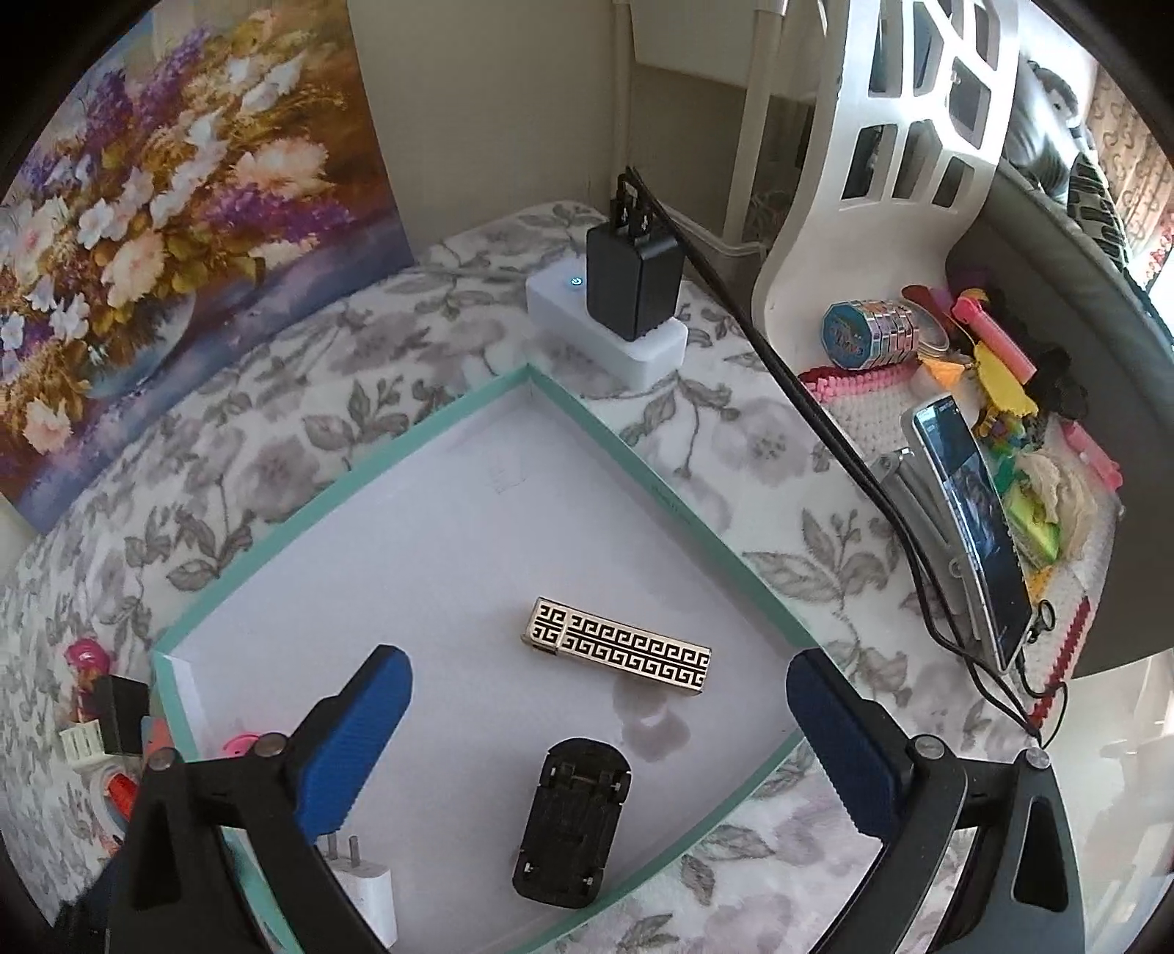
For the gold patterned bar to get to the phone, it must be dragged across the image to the right.
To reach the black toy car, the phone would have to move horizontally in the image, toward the left.
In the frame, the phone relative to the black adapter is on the right.
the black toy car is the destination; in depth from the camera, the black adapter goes closer
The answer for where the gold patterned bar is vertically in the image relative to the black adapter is down.
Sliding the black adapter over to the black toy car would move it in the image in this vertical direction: down.
